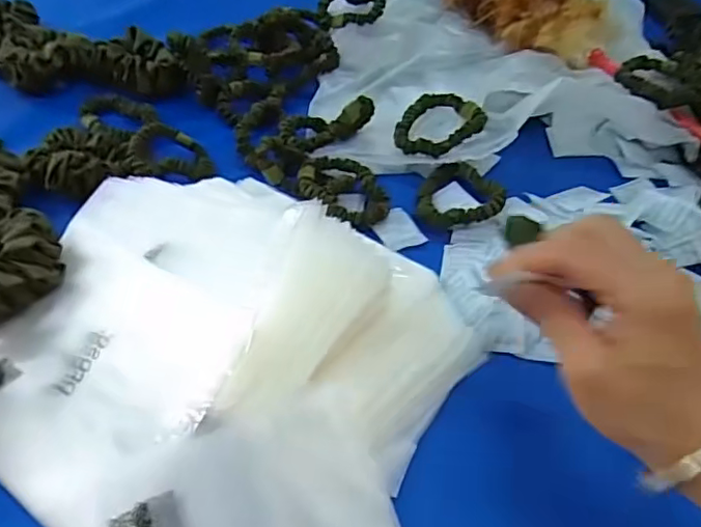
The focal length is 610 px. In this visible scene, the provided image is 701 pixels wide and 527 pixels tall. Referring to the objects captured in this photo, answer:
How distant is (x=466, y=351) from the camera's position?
38.8 cm

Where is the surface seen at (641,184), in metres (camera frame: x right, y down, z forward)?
(0.253, -0.069, 0.530)

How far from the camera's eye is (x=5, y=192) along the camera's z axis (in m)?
0.47

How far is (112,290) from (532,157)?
38.2 cm

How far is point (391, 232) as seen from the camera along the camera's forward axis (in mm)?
476

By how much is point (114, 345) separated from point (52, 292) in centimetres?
7.6

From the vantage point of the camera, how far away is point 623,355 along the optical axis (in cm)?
24.3

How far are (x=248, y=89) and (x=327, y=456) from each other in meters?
0.40

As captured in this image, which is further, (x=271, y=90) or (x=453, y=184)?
(x=271, y=90)

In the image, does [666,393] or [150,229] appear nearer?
[666,393]

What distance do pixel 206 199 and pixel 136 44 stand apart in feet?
0.94

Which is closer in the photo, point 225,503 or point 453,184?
point 225,503

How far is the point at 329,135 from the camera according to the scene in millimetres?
525

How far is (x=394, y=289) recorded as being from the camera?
39.7cm

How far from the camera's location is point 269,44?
2.216ft

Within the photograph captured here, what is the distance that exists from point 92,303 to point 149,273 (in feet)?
0.13

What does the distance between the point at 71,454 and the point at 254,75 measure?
436 mm

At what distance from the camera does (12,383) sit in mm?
378

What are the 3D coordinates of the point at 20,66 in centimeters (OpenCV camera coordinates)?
(-32.1, -19.1, 59.2)

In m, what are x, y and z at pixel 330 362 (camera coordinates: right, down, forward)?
(-0.012, 0.057, 0.351)

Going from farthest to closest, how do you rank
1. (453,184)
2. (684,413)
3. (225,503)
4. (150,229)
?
(453,184) > (150,229) > (225,503) > (684,413)

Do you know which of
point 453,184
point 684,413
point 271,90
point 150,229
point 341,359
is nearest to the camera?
point 684,413

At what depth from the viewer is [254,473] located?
0.32 metres
